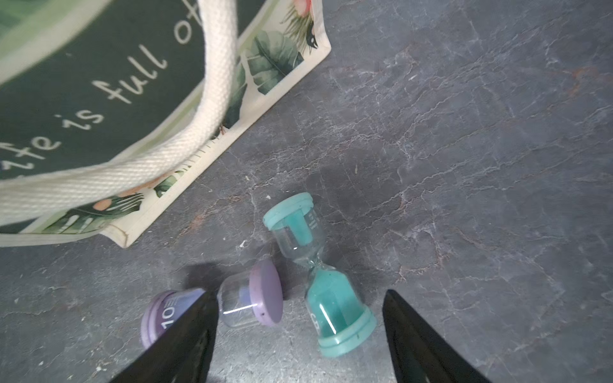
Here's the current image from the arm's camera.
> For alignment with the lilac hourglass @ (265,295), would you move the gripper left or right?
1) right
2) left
2
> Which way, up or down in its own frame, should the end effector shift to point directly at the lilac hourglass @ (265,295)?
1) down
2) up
1
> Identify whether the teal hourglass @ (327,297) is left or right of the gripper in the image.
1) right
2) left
1
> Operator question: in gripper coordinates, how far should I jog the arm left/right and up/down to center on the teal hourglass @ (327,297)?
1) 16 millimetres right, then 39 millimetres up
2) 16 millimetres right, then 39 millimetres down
2
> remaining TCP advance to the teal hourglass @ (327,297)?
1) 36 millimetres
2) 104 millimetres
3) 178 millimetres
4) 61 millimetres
1
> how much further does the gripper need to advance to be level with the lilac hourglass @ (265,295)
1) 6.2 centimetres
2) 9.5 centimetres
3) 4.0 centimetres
3
